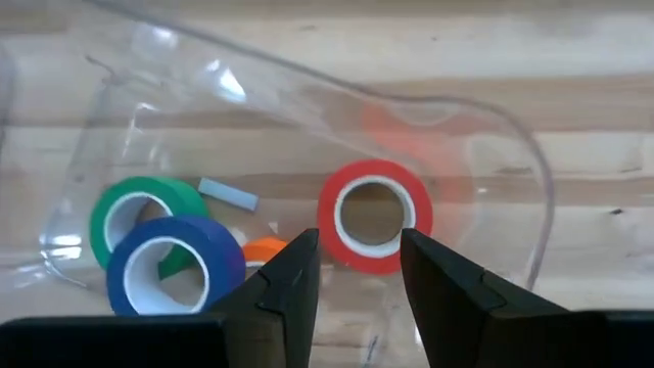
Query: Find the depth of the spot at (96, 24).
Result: 22.2 centimetres
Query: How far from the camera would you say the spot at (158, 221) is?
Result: 16.4 centimetres
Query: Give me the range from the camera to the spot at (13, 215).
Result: 22.1 centimetres
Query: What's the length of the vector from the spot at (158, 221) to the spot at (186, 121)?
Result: 7.9 centimetres
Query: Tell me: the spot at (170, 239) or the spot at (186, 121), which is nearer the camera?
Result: the spot at (170, 239)
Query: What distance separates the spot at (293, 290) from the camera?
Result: 6.6 centimetres
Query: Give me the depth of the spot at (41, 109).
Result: 22.2 centimetres
